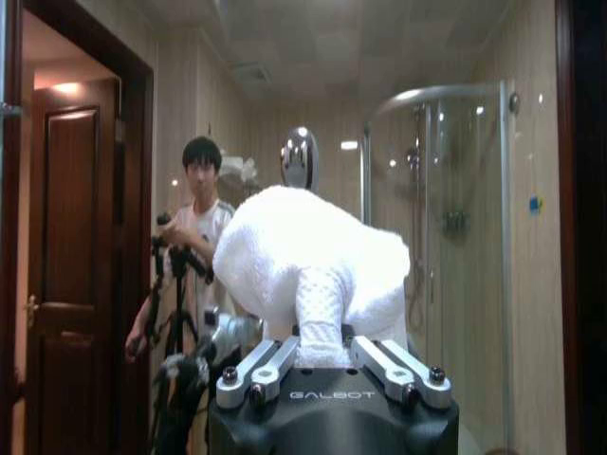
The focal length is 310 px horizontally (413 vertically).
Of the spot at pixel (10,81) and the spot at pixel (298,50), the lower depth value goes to the spot at pixel (10,81).
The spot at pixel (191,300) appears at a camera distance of 1.5 meters.
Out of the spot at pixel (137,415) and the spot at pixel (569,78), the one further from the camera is the spot at pixel (137,415).
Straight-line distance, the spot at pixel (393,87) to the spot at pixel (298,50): 0.9 meters.
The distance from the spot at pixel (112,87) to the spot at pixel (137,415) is 1.4 meters.
